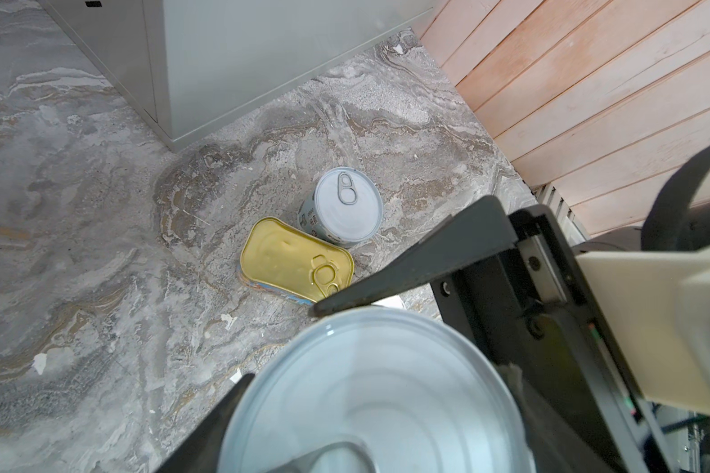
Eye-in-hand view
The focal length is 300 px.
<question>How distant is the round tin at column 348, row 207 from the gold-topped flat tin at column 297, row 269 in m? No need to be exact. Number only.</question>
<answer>0.08</answer>
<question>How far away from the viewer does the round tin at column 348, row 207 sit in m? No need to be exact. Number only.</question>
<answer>0.30</answer>
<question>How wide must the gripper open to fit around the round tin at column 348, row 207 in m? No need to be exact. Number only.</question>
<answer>0.08</answer>
